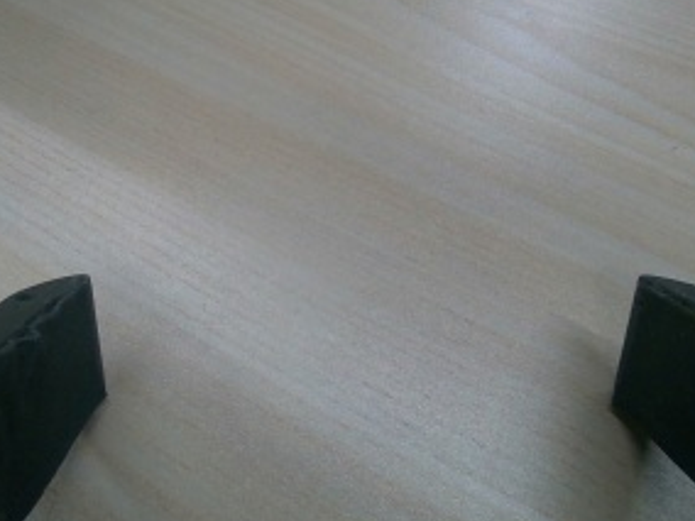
Q1. Depth reading at the point at (566, 275)?
A1. about 12.4 centimeters

Q2. Work out how far the point at (157, 453) is from the camera's viewpoint.
A2. about 10.1 centimeters

Q3. Looking at this photo, what's the depth of the point at (152, 284)?
A3. about 11.5 centimeters

Q4. Does the point at (370, 147) or the point at (480, 443) sit farther from the camera?
A4. the point at (370, 147)

Q5. Estimate the distance from the camera to the point at (113, 497).
A5. about 9.7 centimeters

Q6. How far apart, point to point, are the point at (566, 275) and the point at (113, 319)?
A6. about 10.1 centimeters

